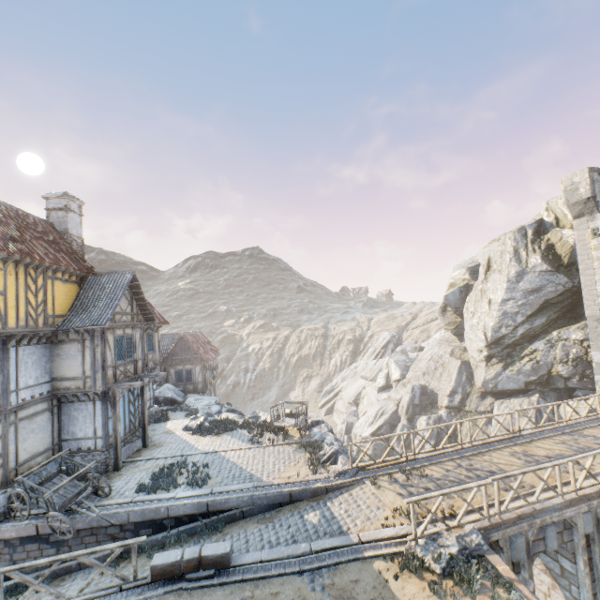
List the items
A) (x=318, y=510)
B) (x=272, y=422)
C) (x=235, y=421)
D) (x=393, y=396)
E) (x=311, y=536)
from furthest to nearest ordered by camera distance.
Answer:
1. (x=393, y=396)
2. (x=235, y=421)
3. (x=272, y=422)
4. (x=318, y=510)
5. (x=311, y=536)

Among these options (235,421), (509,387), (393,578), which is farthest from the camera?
(509,387)

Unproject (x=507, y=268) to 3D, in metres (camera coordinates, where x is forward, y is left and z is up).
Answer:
(25.28, -17.50, 2.65)

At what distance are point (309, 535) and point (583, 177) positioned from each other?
2531 centimetres

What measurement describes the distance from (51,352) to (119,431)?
16.3 feet

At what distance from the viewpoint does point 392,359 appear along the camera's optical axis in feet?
134

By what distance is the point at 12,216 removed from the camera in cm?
1377

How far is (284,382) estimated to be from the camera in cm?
5562

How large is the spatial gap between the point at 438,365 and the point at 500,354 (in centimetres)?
915

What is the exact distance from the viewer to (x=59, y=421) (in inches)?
568

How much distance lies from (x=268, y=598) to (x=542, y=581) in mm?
10656

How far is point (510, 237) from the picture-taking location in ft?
85.7

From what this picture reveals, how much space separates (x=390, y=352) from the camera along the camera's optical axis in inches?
1766

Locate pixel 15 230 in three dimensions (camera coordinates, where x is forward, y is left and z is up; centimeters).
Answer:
(1293, 1226, 301)

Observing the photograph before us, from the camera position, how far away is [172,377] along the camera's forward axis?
30.0 metres

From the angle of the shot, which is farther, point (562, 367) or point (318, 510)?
point (562, 367)

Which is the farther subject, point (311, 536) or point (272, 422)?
point (272, 422)

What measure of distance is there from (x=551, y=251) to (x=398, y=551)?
2525 cm

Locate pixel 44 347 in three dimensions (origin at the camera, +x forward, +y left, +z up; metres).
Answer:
(13.86, 11.80, -2.19)

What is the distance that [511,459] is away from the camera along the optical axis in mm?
12586

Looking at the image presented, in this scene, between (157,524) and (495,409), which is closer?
(157,524)

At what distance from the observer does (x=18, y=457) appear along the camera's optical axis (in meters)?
12.0

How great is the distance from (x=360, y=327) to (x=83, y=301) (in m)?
64.0
